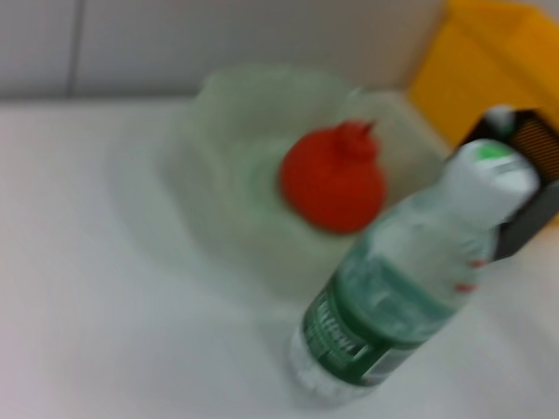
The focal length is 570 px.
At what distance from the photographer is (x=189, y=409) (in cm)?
30.7

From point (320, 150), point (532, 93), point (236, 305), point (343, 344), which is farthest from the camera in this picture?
point (532, 93)

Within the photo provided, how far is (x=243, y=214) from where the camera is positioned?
40.7cm

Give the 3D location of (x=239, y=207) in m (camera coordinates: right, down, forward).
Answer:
(-0.029, -0.002, 0.409)

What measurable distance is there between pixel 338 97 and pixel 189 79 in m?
0.13

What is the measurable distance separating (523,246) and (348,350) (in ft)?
0.95

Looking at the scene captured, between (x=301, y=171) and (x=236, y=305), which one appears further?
(x=301, y=171)

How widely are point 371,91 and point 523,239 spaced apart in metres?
0.24

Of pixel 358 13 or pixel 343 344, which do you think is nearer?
pixel 343 344

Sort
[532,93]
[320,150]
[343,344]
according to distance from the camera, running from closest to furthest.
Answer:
[343,344] → [320,150] → [532,93]

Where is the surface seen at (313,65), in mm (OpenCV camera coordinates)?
(33, -138, 544)

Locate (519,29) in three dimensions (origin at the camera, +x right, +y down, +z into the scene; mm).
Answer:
(264, -199, 636)

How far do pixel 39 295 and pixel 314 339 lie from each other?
6.13 inches

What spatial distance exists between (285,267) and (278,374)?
0.273ft

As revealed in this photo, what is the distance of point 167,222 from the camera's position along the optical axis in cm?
38.9

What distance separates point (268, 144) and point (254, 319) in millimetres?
173

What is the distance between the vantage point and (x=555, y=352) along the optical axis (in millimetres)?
443

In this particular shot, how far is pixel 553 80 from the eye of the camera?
615 mm

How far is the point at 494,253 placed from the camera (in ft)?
1.53

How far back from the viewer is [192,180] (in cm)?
42.3

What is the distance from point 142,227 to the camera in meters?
0.38

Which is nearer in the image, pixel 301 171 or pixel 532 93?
pixel 301 171

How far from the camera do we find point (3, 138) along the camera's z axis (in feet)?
1.27
